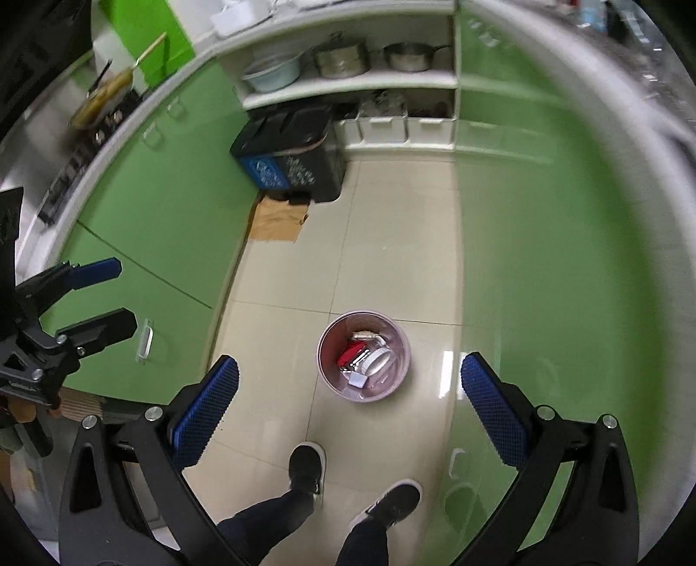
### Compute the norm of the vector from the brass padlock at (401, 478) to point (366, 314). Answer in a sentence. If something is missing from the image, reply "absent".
absent

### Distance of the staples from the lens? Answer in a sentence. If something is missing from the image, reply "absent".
absent

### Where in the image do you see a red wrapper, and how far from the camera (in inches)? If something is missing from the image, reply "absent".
(349, 352), 29 inches

